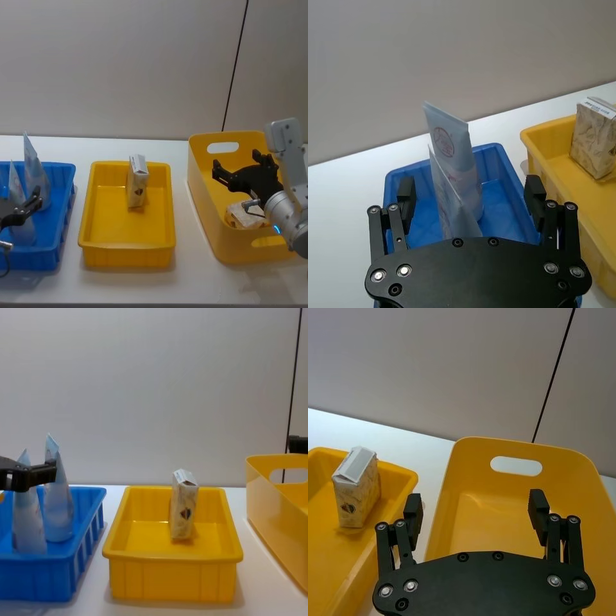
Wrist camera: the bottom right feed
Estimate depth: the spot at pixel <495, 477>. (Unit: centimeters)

41.3 centimeters

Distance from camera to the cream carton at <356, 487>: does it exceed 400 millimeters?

no

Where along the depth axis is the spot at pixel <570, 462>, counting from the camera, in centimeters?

37.9 centimeters

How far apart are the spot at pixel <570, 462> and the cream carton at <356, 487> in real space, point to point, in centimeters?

30.3 centimeters

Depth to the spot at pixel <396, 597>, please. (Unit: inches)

4.0 inches

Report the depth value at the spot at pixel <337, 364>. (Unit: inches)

20.2 inches

